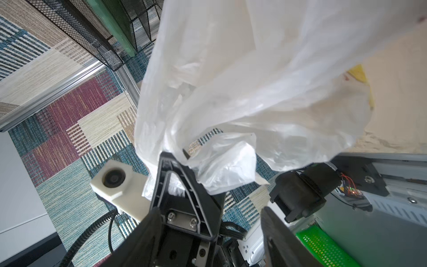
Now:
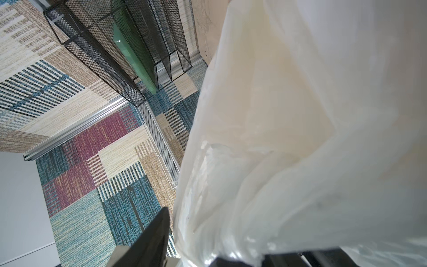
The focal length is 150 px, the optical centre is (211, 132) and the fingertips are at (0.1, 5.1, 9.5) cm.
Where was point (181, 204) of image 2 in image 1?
[142, 127]
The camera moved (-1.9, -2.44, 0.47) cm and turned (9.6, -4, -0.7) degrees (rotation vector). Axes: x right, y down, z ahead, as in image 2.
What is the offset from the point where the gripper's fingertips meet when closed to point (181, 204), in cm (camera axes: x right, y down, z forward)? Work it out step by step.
In image 1: (142, 127)
Lens distortion: small, but non-square pixels can throw off triangulation
Depth ≈ 9.2 cm
Right of the camera ≈ -1.8 cm
Down from the camera ≈ 4.1 cm
From the fingertips = (right, down, depth) − fingertips = (-1.8, 4.1, 9.2) − (0.1, 5.1, 9.5) = (-1.9, -1.0, -0.3) cm
Between the fingers? yes
